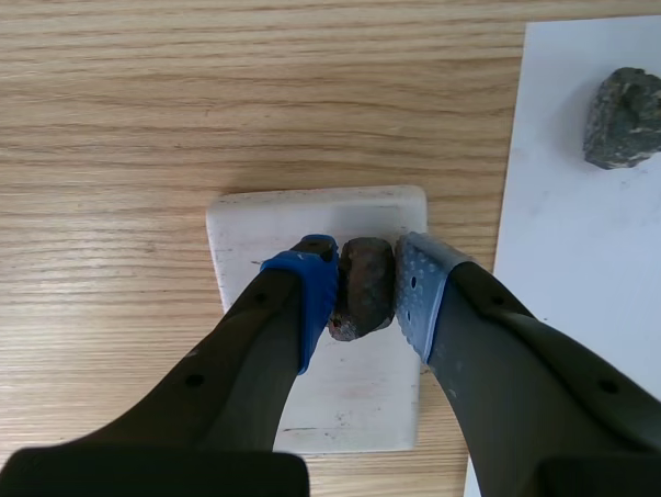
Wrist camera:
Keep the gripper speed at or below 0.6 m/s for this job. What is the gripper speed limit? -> 0.6 m/s
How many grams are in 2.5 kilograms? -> There are 2,500 grams in 2.5 kilograms.
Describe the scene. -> A dark gripper with blue padded fingertips holds a small brownish lump over a white tile on a wood-grain surface. To the right, a dark grey, rough stone sits on a white sheet.
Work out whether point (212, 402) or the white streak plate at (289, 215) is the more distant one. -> white streak plate at (289, 215)
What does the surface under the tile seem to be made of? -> Wood or wood-effect laminate
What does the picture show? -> A gripper is holding a small brown stone-like lump above a white tile, with another dark stone on a white sheet nearby.
